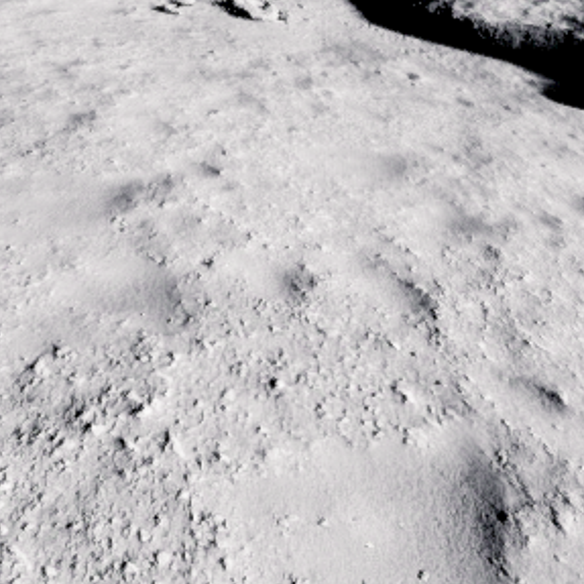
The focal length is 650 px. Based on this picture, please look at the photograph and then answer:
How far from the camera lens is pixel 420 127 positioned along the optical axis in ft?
35.2

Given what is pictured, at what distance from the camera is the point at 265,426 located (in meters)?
3.94

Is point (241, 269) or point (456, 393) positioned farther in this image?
point (241, 269)

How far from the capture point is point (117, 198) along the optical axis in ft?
20.1

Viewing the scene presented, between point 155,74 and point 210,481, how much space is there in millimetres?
8344

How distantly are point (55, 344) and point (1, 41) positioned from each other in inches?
319

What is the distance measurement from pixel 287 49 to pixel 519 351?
1055 centimetres

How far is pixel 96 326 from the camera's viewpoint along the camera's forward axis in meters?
4.41

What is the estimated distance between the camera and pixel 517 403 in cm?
468

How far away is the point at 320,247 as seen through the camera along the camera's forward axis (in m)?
6.18

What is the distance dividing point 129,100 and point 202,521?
6.95 m

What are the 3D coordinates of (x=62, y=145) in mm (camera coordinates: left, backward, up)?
(2589, -6985, 1658)

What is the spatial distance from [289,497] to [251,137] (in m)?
5.90

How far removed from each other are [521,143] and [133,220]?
789 centimetres

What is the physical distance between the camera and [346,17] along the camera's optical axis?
62.0ft

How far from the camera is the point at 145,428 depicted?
3729mm

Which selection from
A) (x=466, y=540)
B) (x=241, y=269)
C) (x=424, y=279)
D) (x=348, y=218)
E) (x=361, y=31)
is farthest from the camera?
(x=361, y=31)

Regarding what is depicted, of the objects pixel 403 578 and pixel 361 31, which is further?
pixel 361 31

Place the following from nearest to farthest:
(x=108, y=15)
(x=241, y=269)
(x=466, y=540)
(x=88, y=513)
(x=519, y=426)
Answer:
1. (x=88, y=513)
2. (x=466, y=540)
3. (x=519, y=426)
4. (x=241, y=269)
5. (x=108, y=15)

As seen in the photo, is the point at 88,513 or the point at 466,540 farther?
the point at 466,540

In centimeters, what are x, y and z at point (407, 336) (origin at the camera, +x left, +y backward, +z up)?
(-87, -513, -31)

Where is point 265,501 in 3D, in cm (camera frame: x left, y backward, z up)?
(15, -347, -104)

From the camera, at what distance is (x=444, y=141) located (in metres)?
10.3
